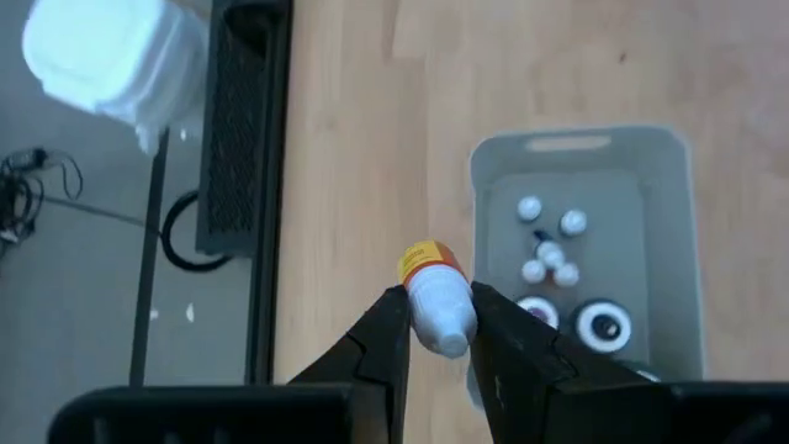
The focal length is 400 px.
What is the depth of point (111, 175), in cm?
165.2
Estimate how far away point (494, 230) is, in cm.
34.8
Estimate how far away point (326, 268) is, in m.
0.395
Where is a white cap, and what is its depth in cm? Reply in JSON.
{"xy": [530, 205], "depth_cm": 33.1}
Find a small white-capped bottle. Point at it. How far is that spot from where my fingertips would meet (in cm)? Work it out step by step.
Where the fingertips would meet: pixel (434, 296), depth ≈ 11.0 cm
Small white-capped bottle: pixel (432, 276), depth ≈ 9.5 cm
Forward = object depth - fingertip depth = 9.5 - 11.0 = -1.5 cm
Right of the fingertips ≈ -0.2 cm
Down from the fingertips ≈ -0.7 cm
Distance = √(forward² + right² + down²) = √((-1.5)² + (-0.2)² + (-0.7)²) = 1.7 cm
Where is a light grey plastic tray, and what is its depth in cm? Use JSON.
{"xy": [612, 172], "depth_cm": 32.3}
